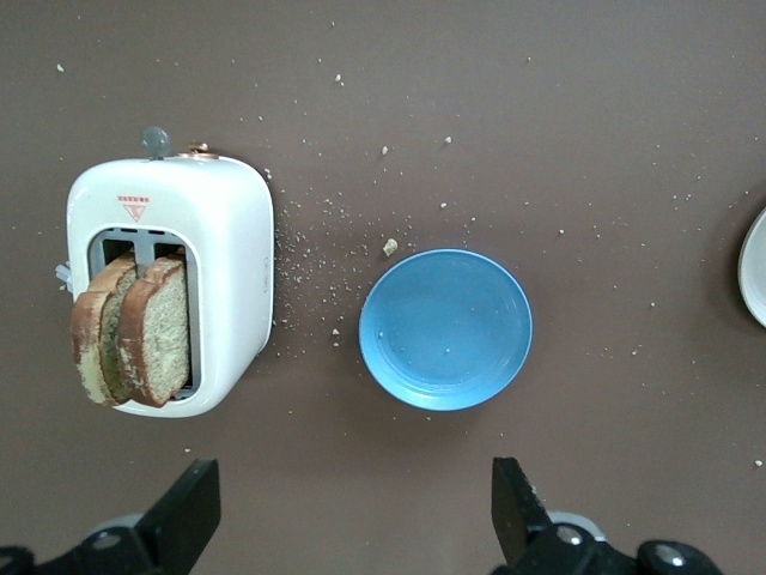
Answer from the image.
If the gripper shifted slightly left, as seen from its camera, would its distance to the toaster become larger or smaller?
smaller

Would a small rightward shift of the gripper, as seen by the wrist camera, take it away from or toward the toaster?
away from

